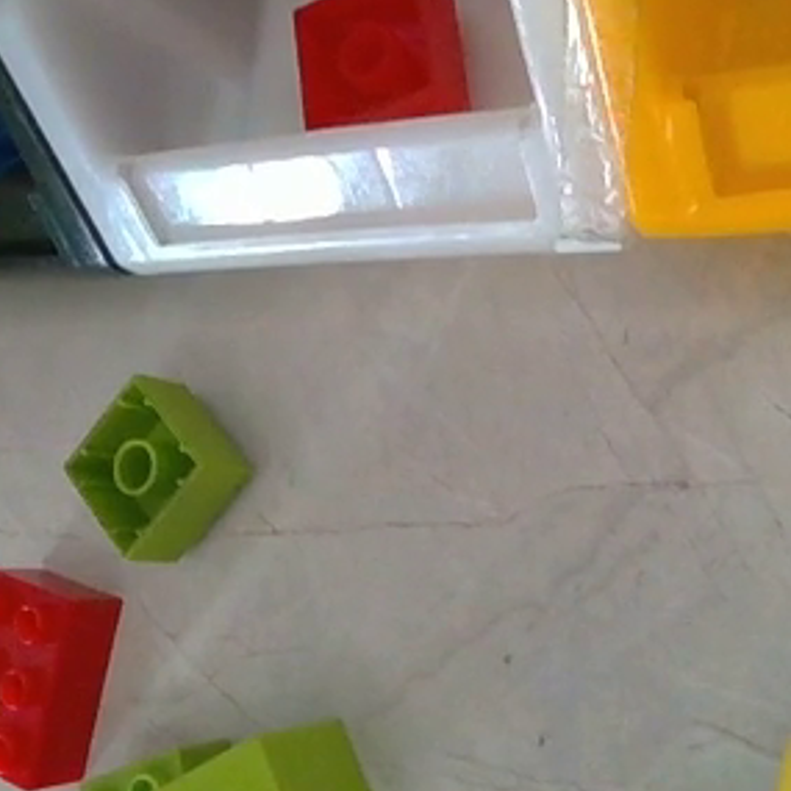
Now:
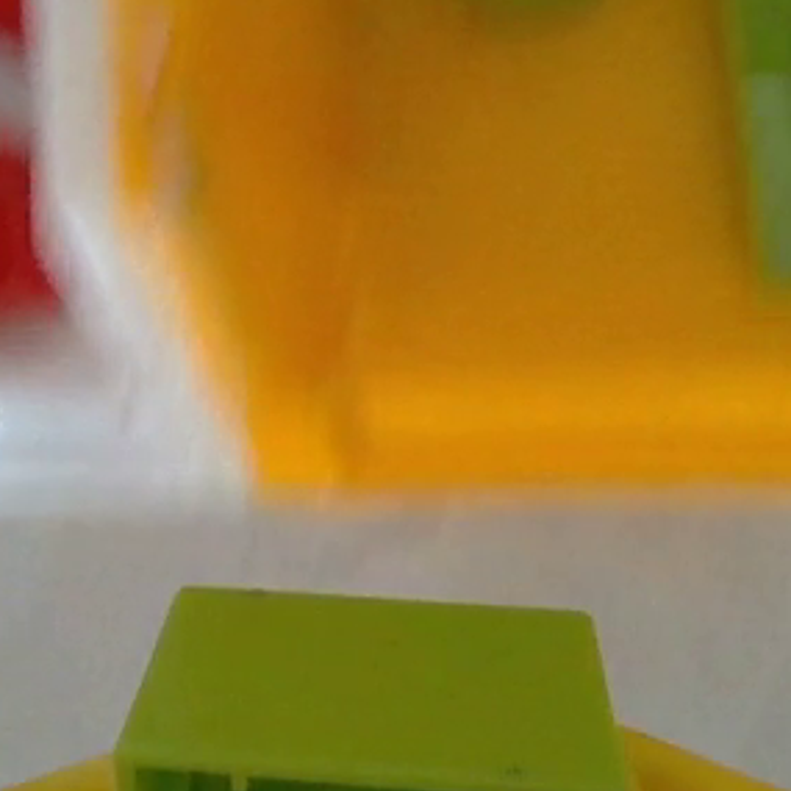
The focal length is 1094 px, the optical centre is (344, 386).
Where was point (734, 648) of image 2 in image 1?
out of view
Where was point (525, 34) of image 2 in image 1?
out of view
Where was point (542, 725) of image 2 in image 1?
moved
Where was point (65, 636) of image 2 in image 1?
[434, 429]
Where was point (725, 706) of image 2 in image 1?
out of view
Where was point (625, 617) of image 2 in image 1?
out of view
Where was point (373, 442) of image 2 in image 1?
[749, 140]
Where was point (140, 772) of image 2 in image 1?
on the gripper
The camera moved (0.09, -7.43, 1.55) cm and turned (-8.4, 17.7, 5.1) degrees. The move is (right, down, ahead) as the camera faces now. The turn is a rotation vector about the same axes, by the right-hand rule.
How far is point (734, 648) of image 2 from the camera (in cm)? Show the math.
Match in image 1: out of view, so can't triangulate
Depth ≈ 18.6 cm
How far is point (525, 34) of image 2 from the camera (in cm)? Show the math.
Match in image 1: out of view, so can't triangulate
Depth ≈ 18.7 cm
